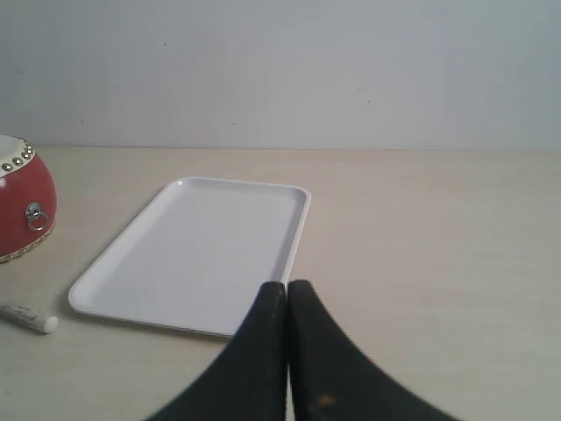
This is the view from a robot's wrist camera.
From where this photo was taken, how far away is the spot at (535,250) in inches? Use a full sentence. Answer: From the viewpoint of this photo, the spot at (535,250) is 18.3 in away.
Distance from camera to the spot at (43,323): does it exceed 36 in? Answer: No
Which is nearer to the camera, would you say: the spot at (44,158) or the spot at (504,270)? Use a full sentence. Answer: Between the spot at (44,158) and the spot at (504,270), the one more in the foreground is the spot at (504,270).
